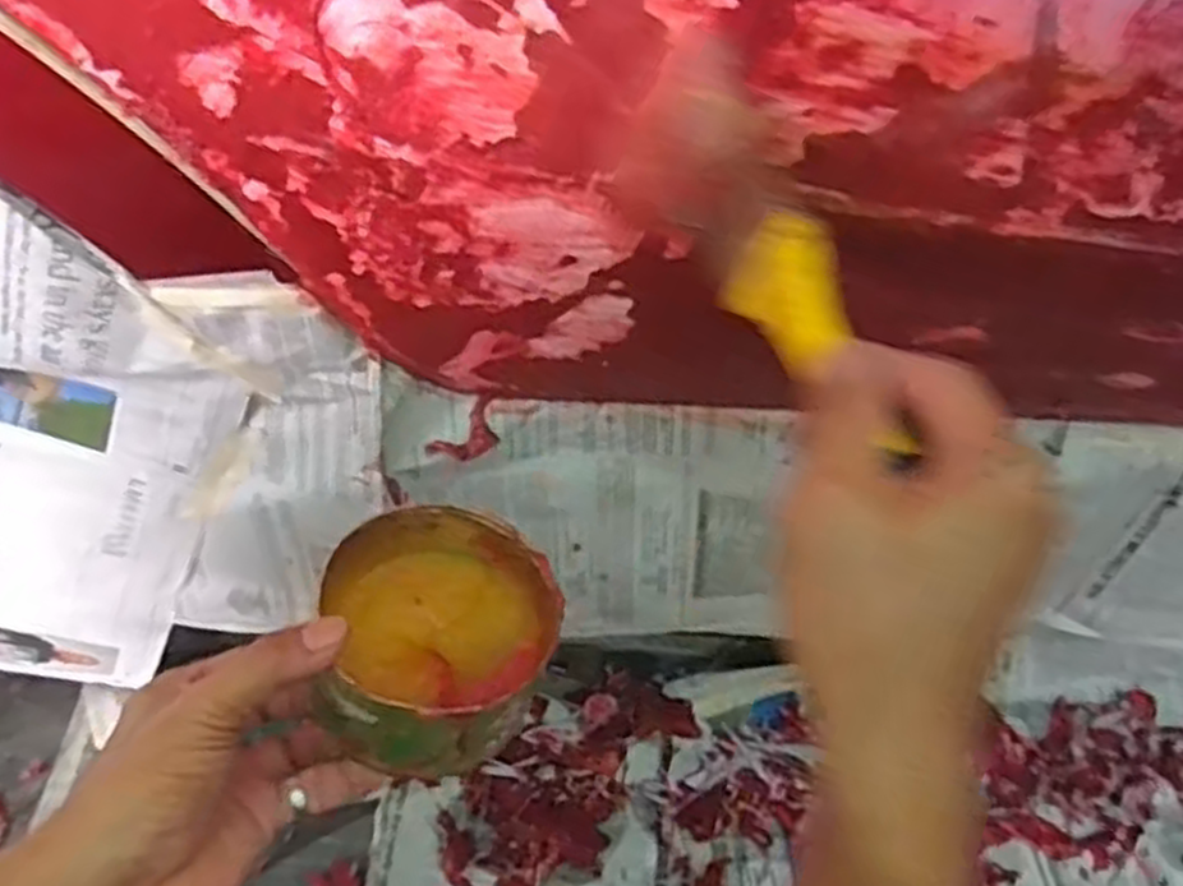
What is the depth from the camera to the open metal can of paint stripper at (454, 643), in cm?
42.8
